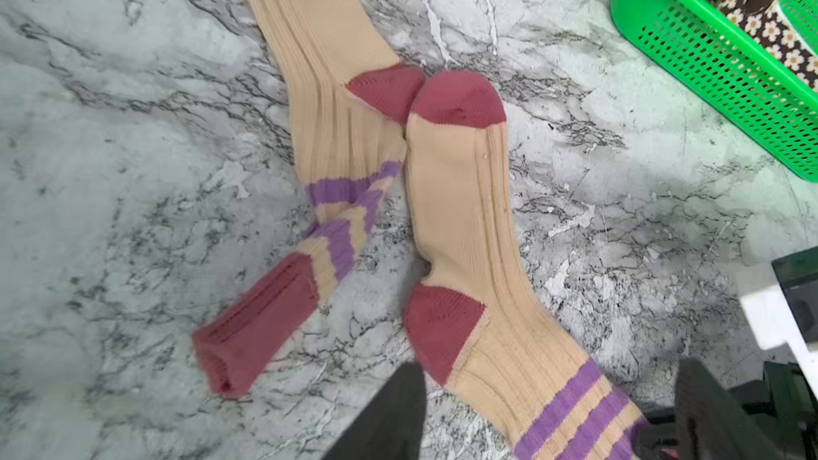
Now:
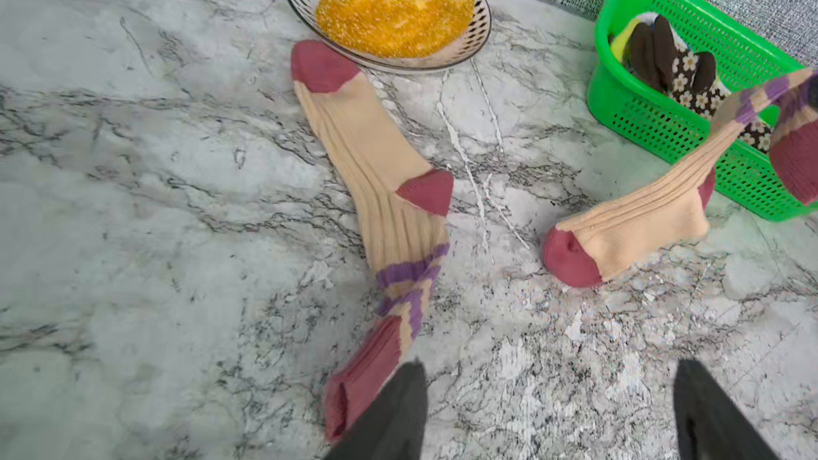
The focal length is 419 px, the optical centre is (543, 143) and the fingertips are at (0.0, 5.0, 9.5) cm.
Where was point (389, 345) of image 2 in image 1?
[298, 285]
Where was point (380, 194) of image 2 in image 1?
[323, 86]
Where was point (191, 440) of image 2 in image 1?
[22, 377]
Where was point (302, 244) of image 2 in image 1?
[211, 136]
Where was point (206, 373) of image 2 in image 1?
[53, 290]
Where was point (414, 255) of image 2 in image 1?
[355, 170]
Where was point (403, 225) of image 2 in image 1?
[346, 130]
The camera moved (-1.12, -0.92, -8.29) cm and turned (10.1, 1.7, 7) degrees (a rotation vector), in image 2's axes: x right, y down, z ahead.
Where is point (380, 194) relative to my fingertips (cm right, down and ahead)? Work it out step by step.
Match in image 1: (323, 86)
Lens distortion: small
Corrected for the turn = (323, 86) rotated by (-10.1, -1.7, -7) degrees = (307, 188)
Parallax in x = 307 - 380 = -73 px
Pixels from centre = 307 - 543 = -236 px
Depth = (focal length * move right - pixels from centre * move ahead) / parallax = (419 * (-1.12) - (-236) * (-8.29)) / (-73) = (-469.28 - 1956.44) / (-73) = -2425.72 / (-73) = 33.2 cm
Right of the camera ≈ -13.0 cm
Down from the camera ≈ 3.8 cm
Offset = (right, down, depth) - fingertips = (-13.0, 3.8, 33.2) - (0.0, 5.0, 9.5) = (-13.0, -1.2, 23.7) cm
Is that point where the fingertips would close? no
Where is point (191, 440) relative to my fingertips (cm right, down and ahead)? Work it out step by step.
Match in image 1: (22, 377)
Lens distortion: small
Corrected for the turn = (22, 377) rotated by (-10.1, -1.7, -7) degrees = (-49, 578)
Parallax in x = -49 - 191 = -240 px
Pixels from centre = -49 - 543 = -592 px
Depth = (focal length * move right - pixels from centre * move ahead) / parallax = (419 * (-1.12) - (-592) * (-8.29)) / (-240) = (-469.28 - 4907.68) / (-240) = -5376.96 / (-240) = 22.4 cm
Right of the camera ≈ -18.9 cm
Down from the camera ≈ 14.9 cm
Offset = (right, down, depth) - fingertips = (-18.9, 14.9, 22.4) - (0.0, 5.0, 9.5) = (-18.9, 9.9, 12.9) cm
Is that point where the fingertips would close? no
